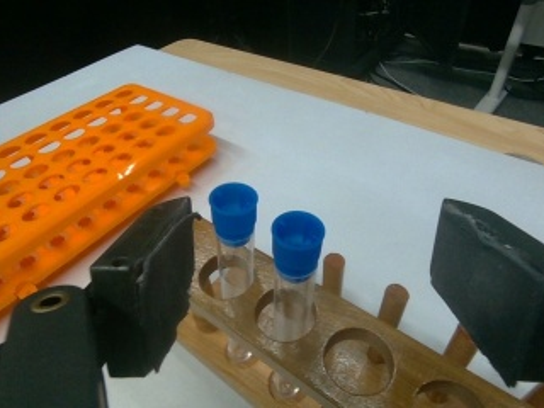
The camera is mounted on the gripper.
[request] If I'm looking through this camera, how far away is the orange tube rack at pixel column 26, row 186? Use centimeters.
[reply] 26.3 cm
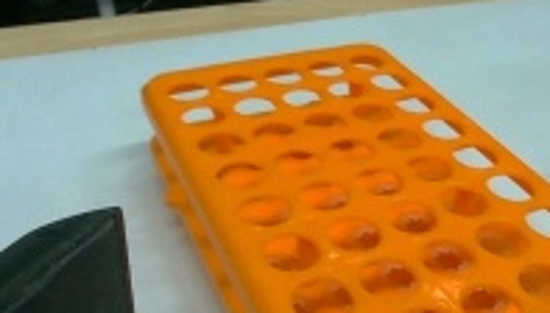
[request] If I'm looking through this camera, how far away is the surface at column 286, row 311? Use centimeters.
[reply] 17.1 cm
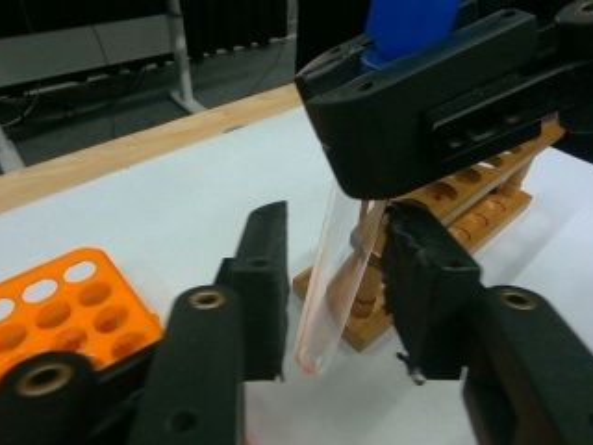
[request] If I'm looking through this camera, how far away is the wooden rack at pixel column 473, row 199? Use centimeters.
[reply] 25.4 cm
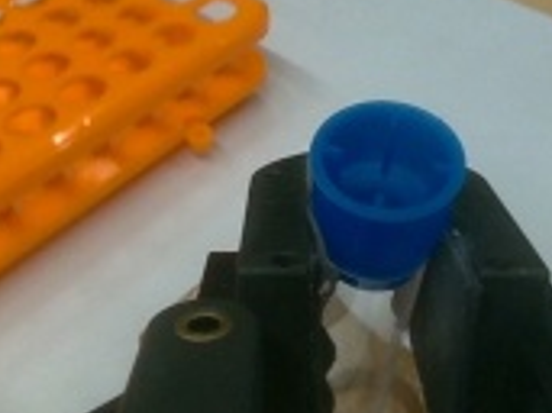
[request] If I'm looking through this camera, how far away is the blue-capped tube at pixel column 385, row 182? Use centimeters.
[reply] 8.3 cm
